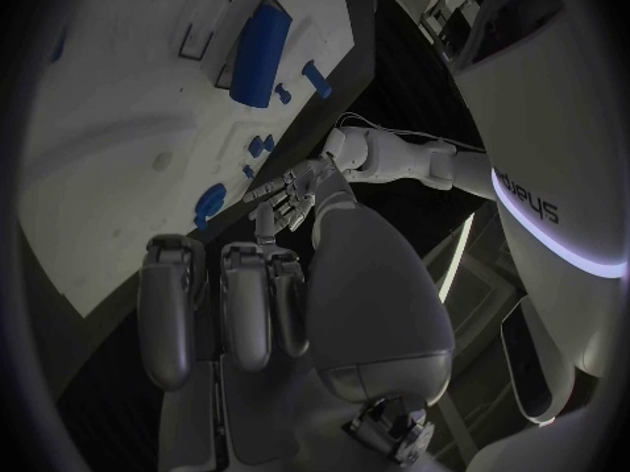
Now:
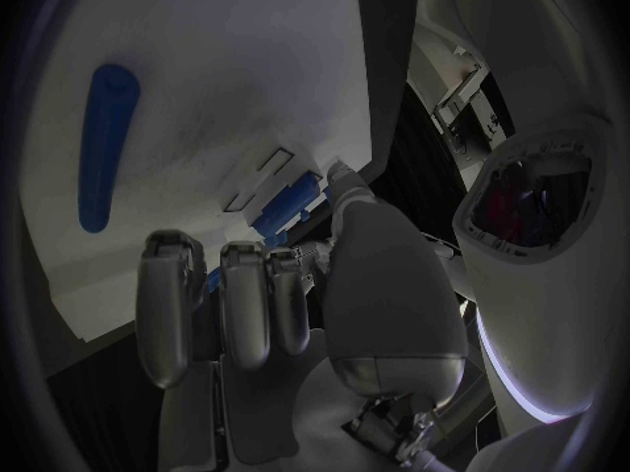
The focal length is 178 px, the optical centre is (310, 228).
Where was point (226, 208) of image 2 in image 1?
[180, 51]
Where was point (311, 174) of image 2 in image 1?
[274, 2]
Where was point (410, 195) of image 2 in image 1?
[405, 109]
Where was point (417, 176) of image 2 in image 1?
[409, 88]
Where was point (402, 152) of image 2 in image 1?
[391, 65]
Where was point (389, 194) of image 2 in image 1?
[383, 110]
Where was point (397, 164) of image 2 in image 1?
[387, 78]
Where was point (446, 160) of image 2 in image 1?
[438, 68]
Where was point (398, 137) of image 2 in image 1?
[385, 51]
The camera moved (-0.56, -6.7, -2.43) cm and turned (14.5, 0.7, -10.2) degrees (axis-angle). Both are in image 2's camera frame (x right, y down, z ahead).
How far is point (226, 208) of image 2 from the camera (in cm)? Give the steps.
Same point in image 1: (180, 51)
Lens distortion: too large to triangulate
Estimated depth: about 11.4 cm
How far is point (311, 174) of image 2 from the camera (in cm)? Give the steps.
Same point in image 1: (274, 2)
Lens distortion: too large to triangulate
Estimated depth: about 13.5 cm
